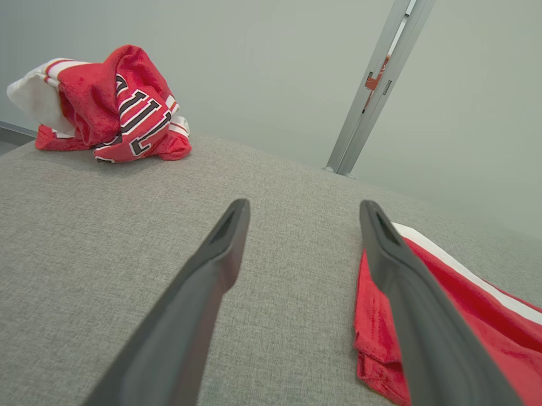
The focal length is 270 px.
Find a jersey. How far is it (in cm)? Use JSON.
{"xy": [110, 107], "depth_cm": 26.0}
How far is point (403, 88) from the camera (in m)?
0.655
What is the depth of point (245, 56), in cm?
63.7
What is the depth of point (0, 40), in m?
0.636
